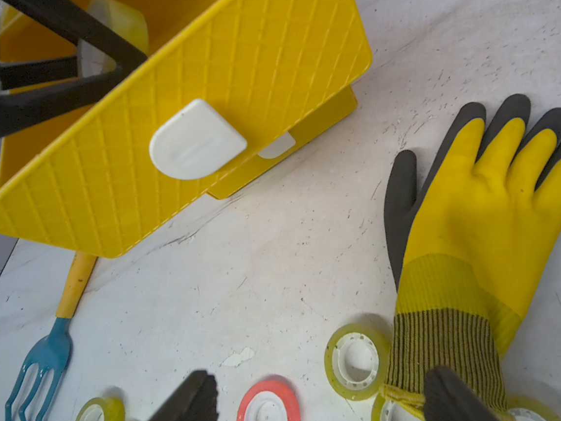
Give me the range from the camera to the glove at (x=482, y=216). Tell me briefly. The estimated depth of the glove at (x=482, y=216) from the camera is 22.9 cm.
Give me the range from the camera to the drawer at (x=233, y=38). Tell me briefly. The estimated depth of the drawer at (x=233, y=38) from the camera is 12.8 cm.
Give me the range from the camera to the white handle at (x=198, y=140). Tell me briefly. The estimated depth of the white handle at (x=198, y=140) from the camera is 14.5 cm.
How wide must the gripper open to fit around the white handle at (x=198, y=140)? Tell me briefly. The real-world width of the white handle at (x=198, y=140) is close to 3.8 cm.
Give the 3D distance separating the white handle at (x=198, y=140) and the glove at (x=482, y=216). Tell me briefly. distance from the white handle at (x=198, y=140) to the glove at (x=482, y=216) is roughly 19.1 cm
